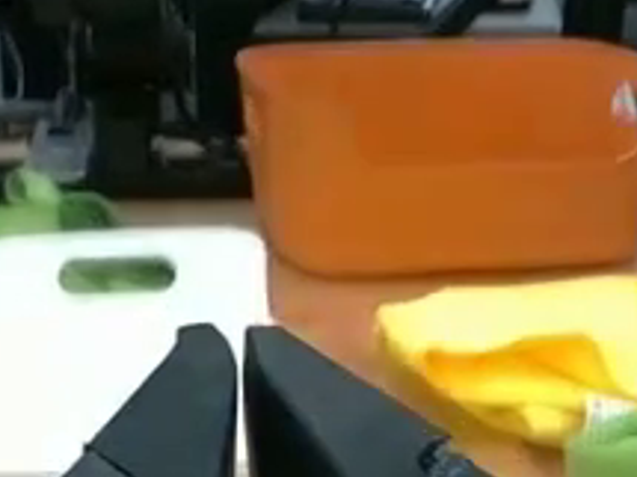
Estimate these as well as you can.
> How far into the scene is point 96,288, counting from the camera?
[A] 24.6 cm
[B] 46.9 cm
B
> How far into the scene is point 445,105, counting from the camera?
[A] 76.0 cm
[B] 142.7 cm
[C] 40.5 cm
A
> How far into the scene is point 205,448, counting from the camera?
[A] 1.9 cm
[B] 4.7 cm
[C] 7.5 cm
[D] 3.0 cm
C
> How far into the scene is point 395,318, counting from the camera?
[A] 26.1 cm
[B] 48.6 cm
B
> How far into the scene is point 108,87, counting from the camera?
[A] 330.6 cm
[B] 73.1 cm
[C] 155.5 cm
B
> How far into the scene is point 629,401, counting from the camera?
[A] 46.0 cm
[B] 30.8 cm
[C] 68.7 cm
A
